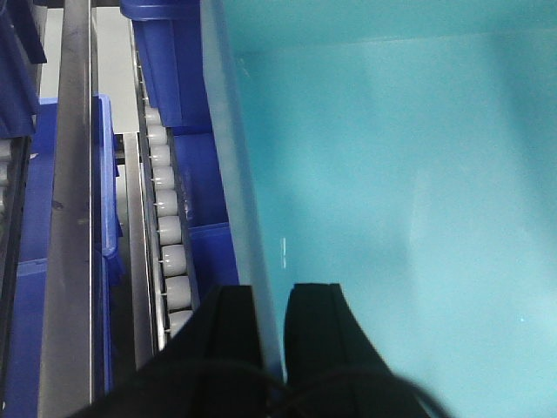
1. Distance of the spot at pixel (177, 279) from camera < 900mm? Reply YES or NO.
YES
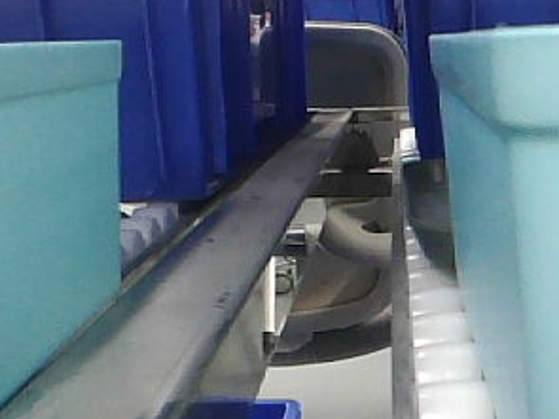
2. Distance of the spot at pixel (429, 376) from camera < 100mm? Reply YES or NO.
NO
